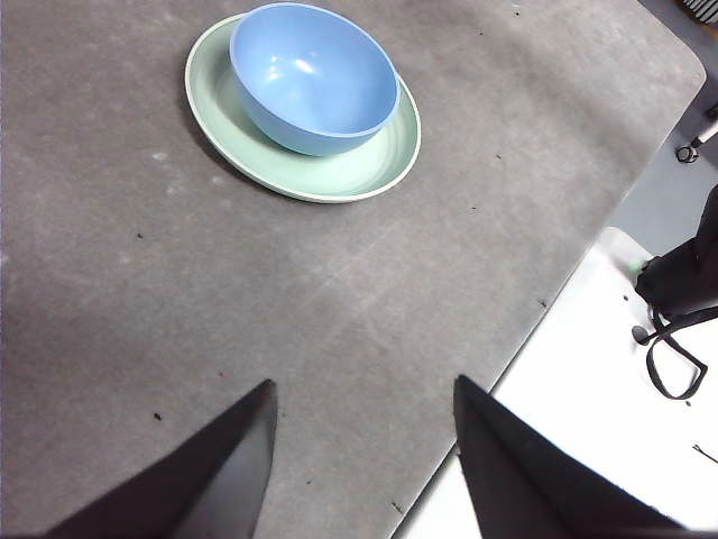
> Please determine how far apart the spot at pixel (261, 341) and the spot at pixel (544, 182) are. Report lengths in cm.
34.3 cm.
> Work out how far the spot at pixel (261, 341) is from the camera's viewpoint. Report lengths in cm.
34.4 cm.
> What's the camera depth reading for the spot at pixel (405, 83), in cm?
52.1 cm.
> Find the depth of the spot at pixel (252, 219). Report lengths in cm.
38.4 cm.
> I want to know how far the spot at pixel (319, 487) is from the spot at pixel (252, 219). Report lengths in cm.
19.4 cm.
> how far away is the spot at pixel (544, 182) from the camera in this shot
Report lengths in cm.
52.7 cm.
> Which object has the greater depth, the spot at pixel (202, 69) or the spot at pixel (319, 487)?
The spot at pixel (202, 69).
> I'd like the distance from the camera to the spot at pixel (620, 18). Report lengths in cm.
76.1 cm.
